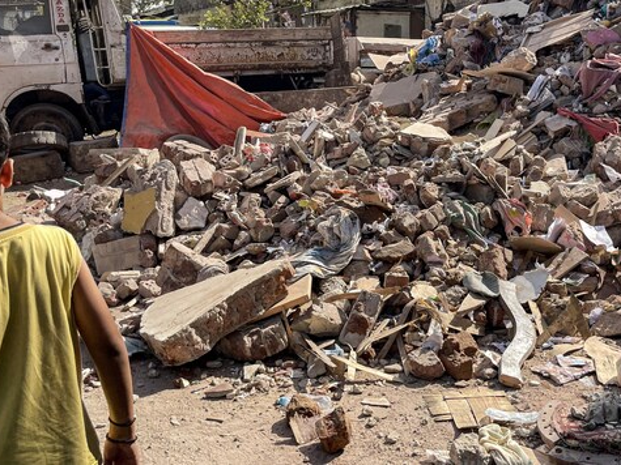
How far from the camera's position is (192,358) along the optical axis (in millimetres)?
4667

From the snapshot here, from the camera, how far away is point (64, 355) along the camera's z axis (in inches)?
66.8

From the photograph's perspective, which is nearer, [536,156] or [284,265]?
[284,265]

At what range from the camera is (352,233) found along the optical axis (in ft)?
19.3

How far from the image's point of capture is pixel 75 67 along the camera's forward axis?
36.3 ft

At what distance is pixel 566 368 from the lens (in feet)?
15.2

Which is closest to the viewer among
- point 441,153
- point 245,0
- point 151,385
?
point 151,385

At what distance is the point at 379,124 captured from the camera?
8.31m

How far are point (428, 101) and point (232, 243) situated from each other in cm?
430

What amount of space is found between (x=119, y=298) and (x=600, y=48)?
20.5ft

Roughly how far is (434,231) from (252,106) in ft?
18.0

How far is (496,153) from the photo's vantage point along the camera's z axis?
7279mm

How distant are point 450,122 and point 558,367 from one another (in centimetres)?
483

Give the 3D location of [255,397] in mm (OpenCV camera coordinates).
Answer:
(-323, 973, 4519)

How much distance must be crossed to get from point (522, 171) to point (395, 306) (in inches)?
99.4

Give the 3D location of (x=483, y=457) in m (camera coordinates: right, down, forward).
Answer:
(0.78, 1.02, 3.49)

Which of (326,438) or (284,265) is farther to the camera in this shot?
(284,265)

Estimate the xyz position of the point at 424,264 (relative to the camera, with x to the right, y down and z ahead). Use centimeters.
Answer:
(84, 24, 569)

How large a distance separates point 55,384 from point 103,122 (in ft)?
35.0

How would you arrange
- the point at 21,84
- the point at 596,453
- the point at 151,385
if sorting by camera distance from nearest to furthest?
the point at 596,453
the point at 151,385
the point at 21,84

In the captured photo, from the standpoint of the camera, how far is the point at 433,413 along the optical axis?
13.8 ft

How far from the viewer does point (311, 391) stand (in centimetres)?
455

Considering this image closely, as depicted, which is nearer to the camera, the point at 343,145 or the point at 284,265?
the point at 284,265
